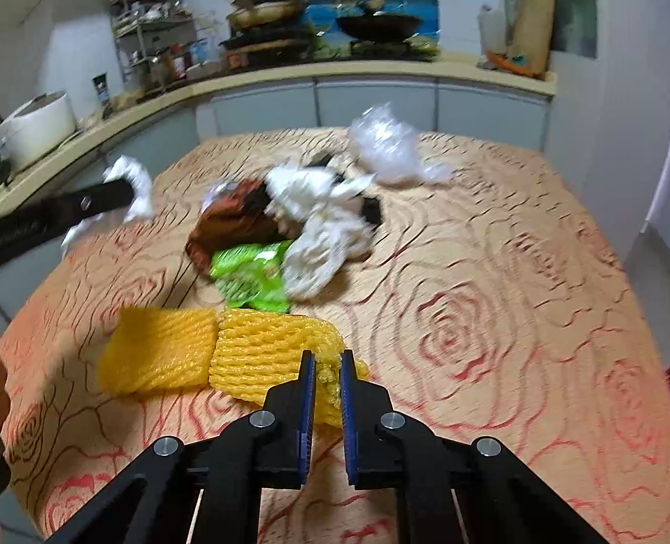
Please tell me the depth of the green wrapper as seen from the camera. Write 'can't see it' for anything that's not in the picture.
20.1 cm
